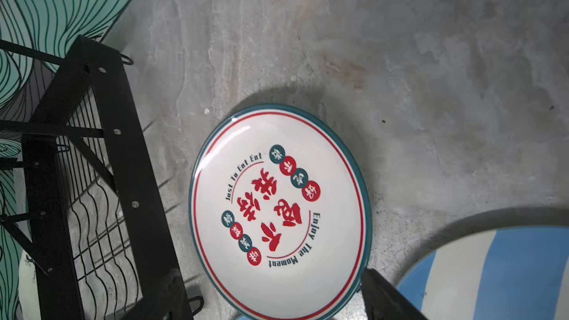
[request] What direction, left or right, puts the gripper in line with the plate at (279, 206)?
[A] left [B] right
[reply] B
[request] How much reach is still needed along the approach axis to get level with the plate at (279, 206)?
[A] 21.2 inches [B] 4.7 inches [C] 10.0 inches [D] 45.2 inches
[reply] B
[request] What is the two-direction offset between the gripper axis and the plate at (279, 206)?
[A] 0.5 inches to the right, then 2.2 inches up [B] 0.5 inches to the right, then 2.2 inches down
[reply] B
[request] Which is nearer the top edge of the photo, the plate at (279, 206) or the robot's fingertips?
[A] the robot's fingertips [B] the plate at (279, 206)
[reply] B
